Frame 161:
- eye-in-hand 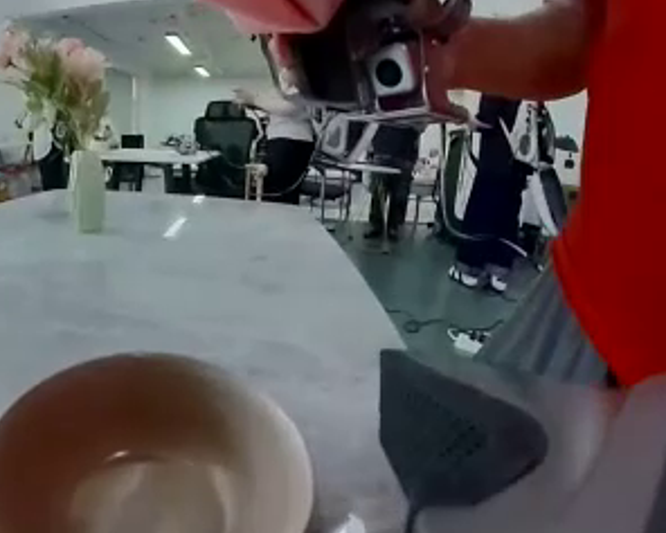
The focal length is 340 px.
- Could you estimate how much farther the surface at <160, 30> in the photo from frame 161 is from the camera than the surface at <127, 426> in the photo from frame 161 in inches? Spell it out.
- one hundred forty-nine inches
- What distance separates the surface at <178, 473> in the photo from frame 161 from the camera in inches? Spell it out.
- six inches
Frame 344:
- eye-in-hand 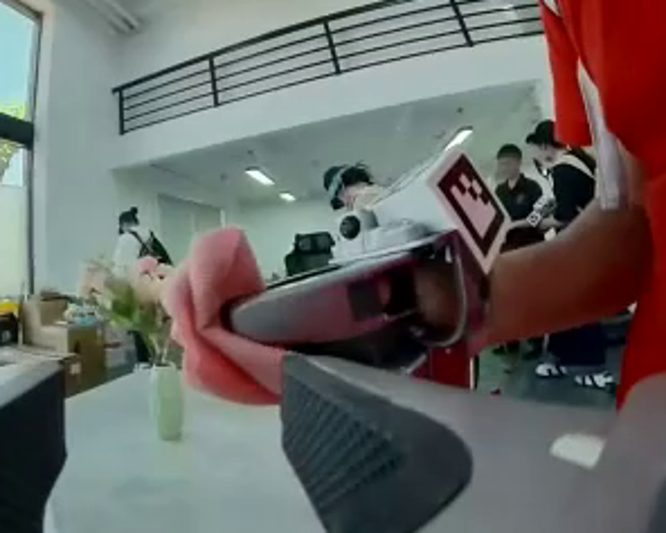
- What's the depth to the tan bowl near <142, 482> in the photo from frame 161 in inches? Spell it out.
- six inches
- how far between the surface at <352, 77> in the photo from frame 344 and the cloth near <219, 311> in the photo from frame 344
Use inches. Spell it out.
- one hundred sixty-three inches
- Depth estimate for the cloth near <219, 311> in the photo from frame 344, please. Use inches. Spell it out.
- six inches
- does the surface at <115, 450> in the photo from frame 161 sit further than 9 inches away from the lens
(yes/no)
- no
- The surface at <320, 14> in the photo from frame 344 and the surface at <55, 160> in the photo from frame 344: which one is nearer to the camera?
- the surface at <55, 160> in the photo from frame 344
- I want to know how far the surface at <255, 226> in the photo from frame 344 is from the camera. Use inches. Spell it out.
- two hundred eighty-six inches
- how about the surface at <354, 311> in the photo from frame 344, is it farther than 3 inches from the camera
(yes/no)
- yes
